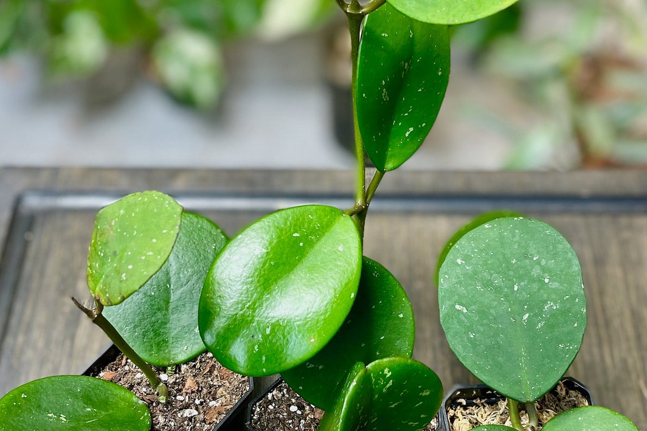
the thick succulent leaf @ (513, 305) est. width = 53 mm.
point-to-point distance the plant cutting @ (397, 106)–the thick succulent leaf @ (513, 305) = 84 mm.
